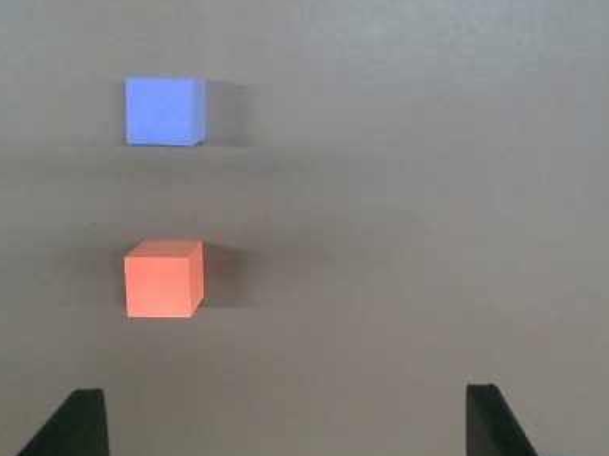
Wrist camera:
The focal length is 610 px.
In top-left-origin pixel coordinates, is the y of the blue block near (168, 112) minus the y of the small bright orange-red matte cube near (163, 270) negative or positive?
Negative.
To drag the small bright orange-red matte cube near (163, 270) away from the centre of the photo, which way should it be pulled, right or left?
Left.
